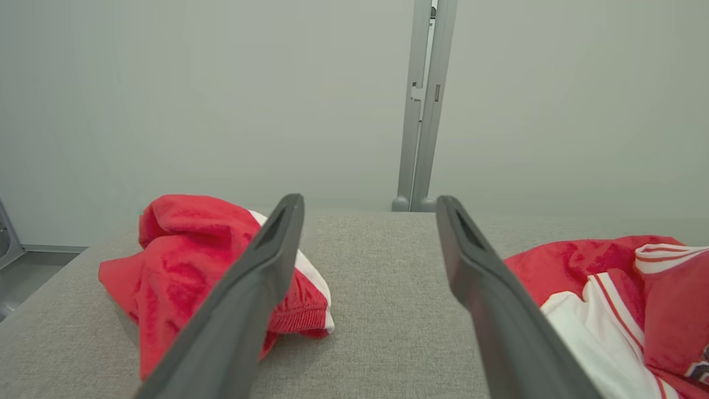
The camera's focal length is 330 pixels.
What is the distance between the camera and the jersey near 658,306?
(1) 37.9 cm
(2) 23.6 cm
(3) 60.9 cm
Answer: 2
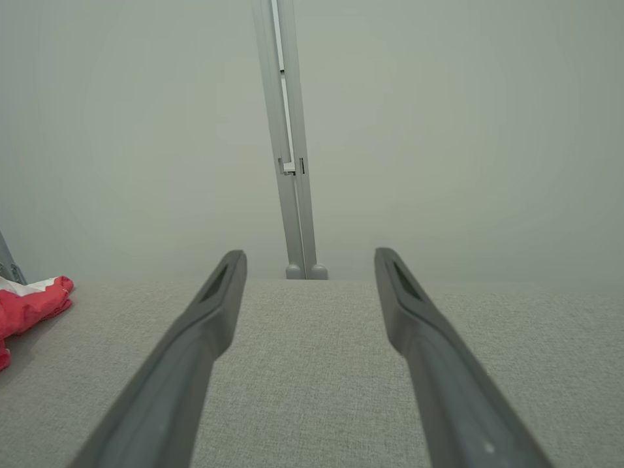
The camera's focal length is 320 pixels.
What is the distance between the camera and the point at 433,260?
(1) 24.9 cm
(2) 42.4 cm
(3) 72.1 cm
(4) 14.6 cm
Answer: 3
